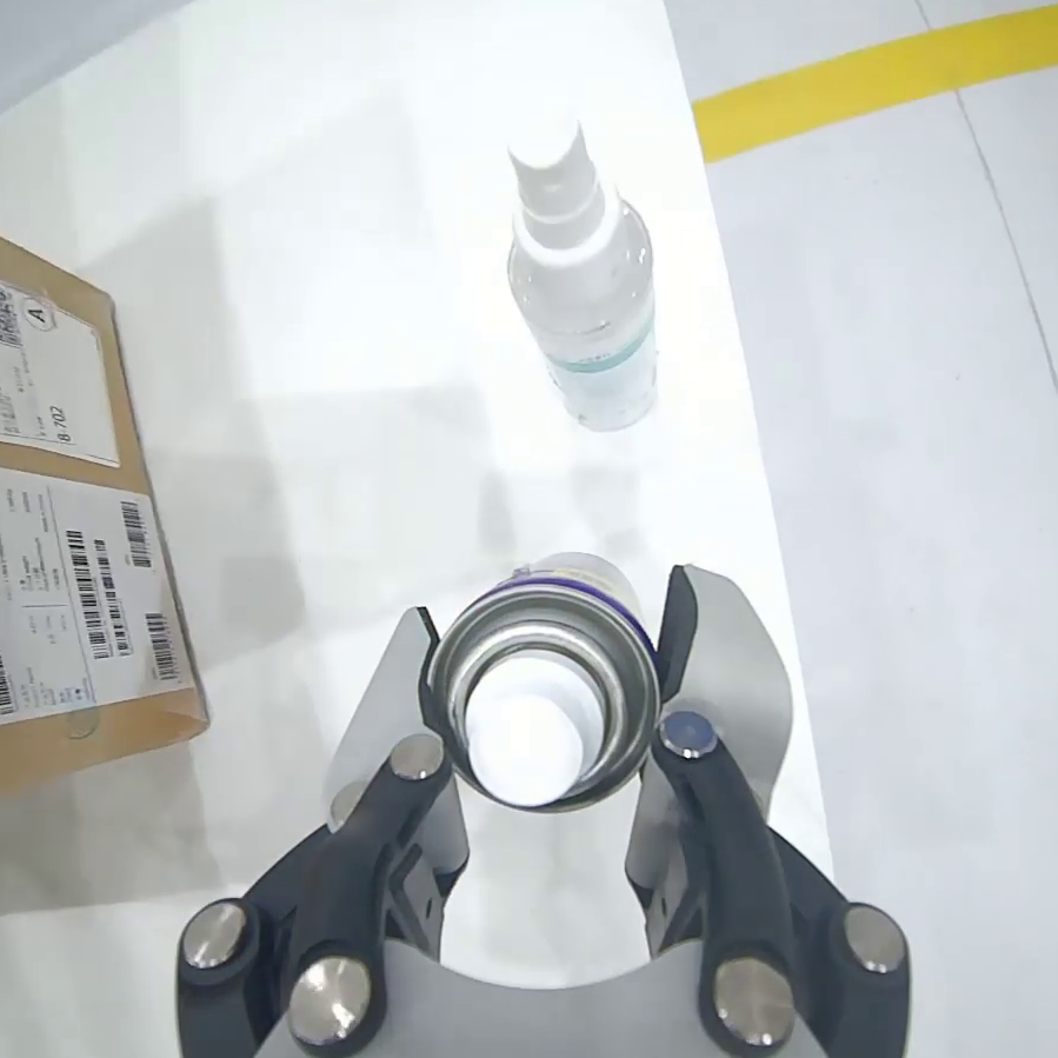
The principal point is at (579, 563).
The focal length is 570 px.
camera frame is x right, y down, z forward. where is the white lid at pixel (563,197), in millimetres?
-1, -81, 114

